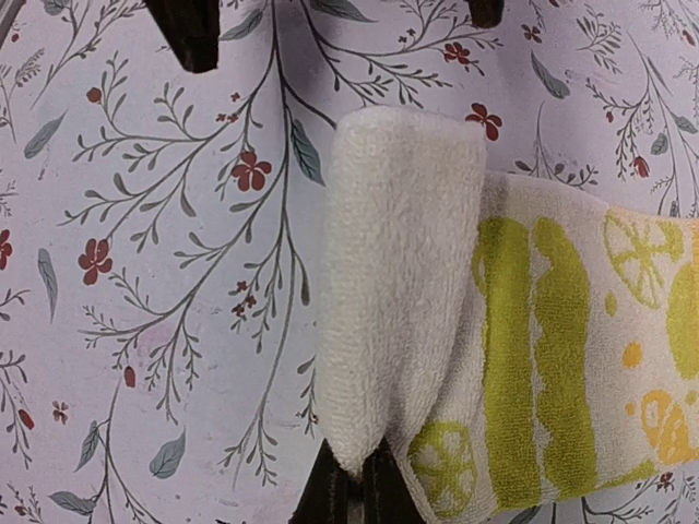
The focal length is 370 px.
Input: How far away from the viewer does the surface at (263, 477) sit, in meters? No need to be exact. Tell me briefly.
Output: Looking through the camera, the surface at (263, 477) is about 0.12 meters away.
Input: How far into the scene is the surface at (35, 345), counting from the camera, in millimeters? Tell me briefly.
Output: The camera is separated from the surface at (35, 345) by 119 millimeters.
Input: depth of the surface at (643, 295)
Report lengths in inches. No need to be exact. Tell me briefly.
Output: The range from the camera to the surface at (643, 295) is 5 inches.
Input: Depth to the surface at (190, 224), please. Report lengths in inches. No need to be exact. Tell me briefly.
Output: The distance from the camera to the surface at (190, 224) is 5 inches.
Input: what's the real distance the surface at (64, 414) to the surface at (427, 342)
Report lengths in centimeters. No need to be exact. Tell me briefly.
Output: The surface at (427, 342) lies at a distance from the surface at (64, 414) of about 15 centimeters.
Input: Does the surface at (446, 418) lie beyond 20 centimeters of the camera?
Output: nope
